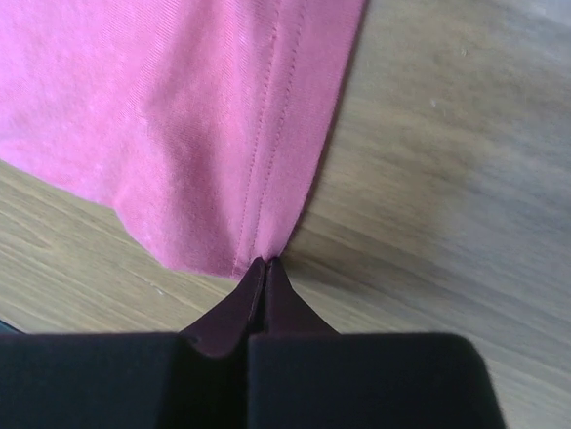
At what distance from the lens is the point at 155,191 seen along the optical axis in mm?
147

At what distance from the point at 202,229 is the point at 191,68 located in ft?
0.195

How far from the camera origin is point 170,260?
15.9 centimetres

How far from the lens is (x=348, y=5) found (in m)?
0.095

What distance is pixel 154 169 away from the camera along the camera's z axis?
0.468 feet

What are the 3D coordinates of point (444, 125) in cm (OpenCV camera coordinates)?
(4.3, -2.4, 10.2)

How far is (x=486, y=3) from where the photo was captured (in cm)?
8.5

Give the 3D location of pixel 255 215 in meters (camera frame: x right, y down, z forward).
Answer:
(-0.011, 0.000, 0.139)

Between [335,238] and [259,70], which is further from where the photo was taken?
[335,238]

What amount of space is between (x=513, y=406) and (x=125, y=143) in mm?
180

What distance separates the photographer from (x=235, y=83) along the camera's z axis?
0.118m

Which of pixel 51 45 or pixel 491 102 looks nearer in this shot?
pixel 491 102

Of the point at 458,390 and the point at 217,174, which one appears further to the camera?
the point at 217,174

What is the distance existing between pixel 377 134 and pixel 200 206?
0.072m

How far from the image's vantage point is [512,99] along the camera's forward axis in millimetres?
94

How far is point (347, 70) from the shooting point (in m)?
0.103

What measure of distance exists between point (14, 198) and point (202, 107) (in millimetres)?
128

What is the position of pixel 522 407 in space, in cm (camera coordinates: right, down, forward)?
(9.0, 7.3, 14.5)

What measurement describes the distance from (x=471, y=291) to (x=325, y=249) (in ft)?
0.165

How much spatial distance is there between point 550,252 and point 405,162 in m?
0.049

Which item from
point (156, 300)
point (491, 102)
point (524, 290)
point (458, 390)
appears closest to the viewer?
point (458, 390)

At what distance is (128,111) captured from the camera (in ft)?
0.448

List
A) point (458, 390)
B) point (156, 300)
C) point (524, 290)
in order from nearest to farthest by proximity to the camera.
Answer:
point (458, 390) → point (524, 290) → point (156, 300)
